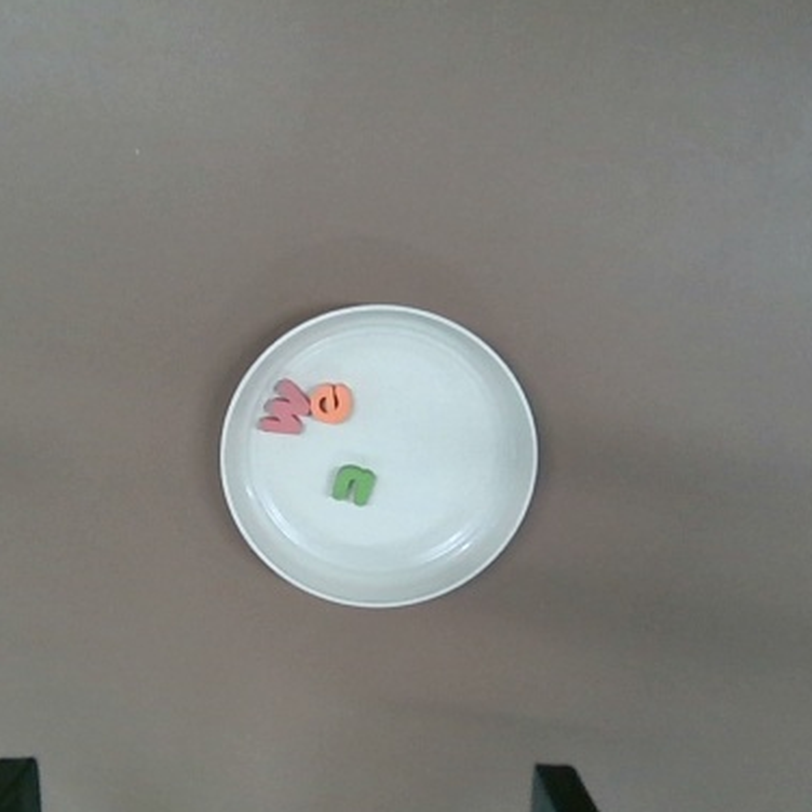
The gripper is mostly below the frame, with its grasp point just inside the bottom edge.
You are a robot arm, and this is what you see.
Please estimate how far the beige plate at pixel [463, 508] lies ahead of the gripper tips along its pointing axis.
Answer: About 38.9cm
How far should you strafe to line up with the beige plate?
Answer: Right by 9.0cm
